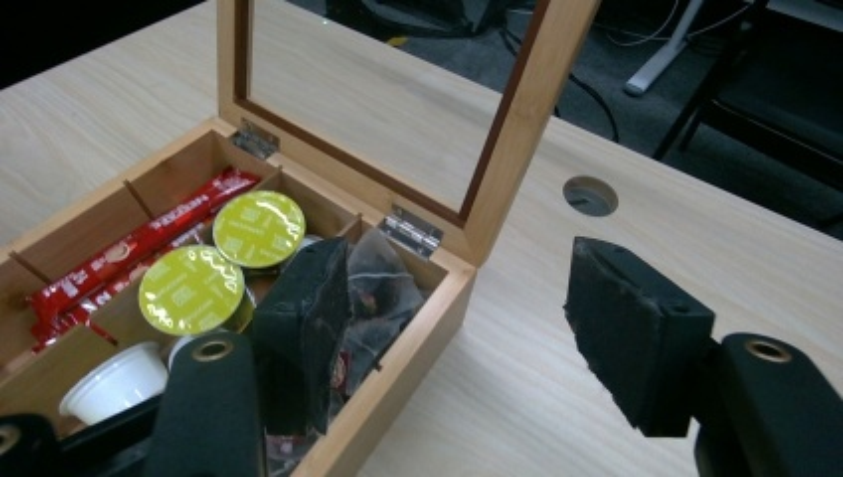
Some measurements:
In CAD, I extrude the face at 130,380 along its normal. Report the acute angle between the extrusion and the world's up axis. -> 37°
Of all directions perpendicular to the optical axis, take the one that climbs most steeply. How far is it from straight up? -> 54°
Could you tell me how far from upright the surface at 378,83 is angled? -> 33°
